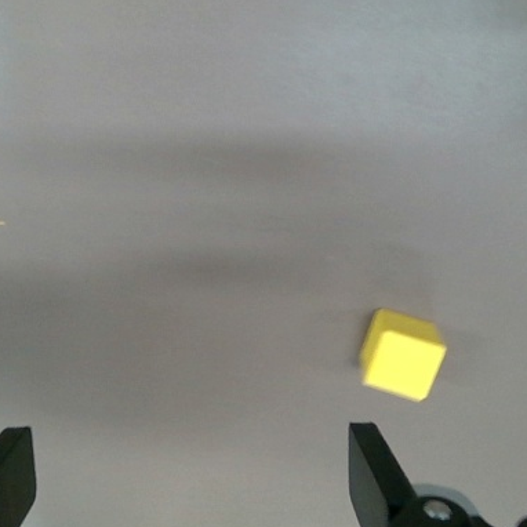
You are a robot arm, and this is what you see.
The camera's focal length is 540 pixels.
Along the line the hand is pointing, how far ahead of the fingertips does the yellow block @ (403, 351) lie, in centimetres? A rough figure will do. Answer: 25cm
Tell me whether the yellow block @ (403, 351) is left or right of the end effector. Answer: right
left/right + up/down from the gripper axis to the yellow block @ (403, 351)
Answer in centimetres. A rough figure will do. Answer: right: 15cm, down: 6cm
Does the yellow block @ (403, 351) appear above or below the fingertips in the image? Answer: above
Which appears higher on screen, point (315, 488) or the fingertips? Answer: the fingertips
